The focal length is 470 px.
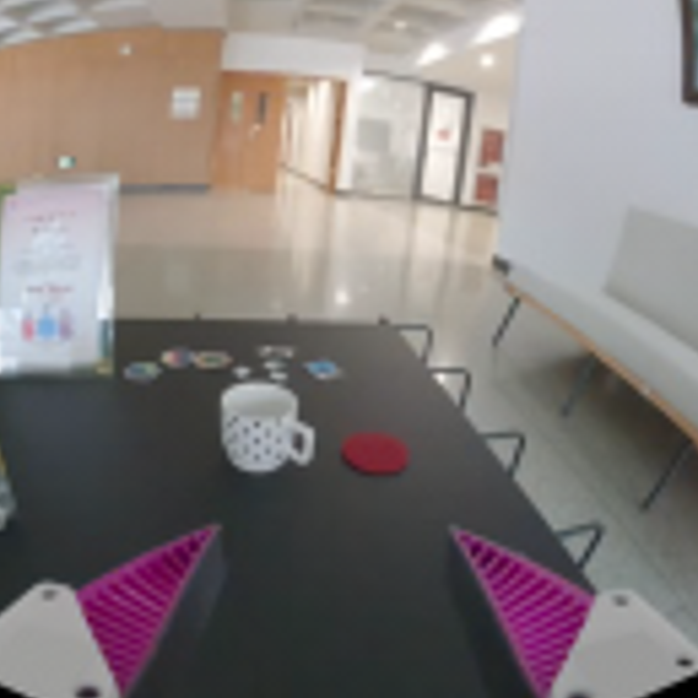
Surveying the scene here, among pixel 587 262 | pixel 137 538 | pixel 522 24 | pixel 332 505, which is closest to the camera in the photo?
pixel 137 538

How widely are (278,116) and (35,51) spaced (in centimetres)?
458.3

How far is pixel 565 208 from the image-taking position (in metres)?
2.861

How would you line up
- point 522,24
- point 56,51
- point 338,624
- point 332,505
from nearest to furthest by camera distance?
point 338,624 → point 332,505 → point 522,24 → point 56,51

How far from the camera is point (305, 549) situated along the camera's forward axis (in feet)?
1.452

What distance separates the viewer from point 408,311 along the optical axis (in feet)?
8.437

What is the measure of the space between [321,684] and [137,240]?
4.033 m

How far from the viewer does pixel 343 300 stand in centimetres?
263.3

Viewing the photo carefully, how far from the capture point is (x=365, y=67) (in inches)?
269.64

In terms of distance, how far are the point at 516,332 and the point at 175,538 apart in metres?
2.306

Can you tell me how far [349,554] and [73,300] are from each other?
582 millimetres

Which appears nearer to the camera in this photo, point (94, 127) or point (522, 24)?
point (522, 24)

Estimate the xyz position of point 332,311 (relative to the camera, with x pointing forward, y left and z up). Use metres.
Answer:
(2.446, 0.083, 0.197)

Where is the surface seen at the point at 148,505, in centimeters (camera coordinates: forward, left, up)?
(46.0, 21.6, -16.9)

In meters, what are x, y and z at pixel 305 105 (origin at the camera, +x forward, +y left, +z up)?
(7.038, 0.687, 4.005)

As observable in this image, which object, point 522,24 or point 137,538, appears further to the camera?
point 522,24

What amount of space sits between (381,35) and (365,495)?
7.909 metres

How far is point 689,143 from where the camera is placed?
5.544 feet

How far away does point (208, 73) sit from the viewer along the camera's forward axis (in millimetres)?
6340

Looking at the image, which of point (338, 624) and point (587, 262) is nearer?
point (338, 624)

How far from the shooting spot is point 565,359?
212.4cm

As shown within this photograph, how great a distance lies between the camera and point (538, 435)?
1.434 meters

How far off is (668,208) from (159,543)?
2541 millimetres
